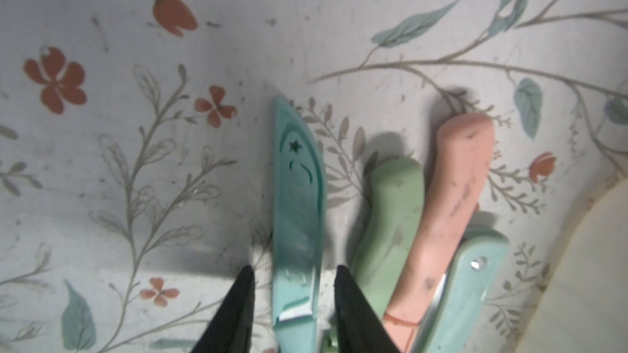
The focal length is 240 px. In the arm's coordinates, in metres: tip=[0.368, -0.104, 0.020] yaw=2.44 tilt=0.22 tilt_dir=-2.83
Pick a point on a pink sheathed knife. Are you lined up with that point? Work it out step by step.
Pink sheathed knife: pixel (467, 132)
Where the gripper would land: (292, 277)
Error right in the picture: about 0.054 m
Error up in the picture: about 0.056 m
Picture right, in the arm's axes = (cos(yaw), sin(yaw)) = (cos(2.44), sin(2.44)) = (-0.764, 0.645)
Picture up, in the arm's axes = (-sin(yaw), cos(yaw)) = (-0.645, -0.764)
Move = error right * picture right + error up * picture up = 0.054 * (-0.764, 0.645) + 0.056 * (-0.645, -0.764) = (-0.077, -0.008) m
Target = tip + move = (0.368, -0.104) + (-0.077, -0.008) = (0.291, -0.112) m
Distance to move = sqrt((-0.077)^2 + (-0.008)^2) = 0.077 m
Lined up (within 0.02 m)? 0.077 >= 0.02, so no
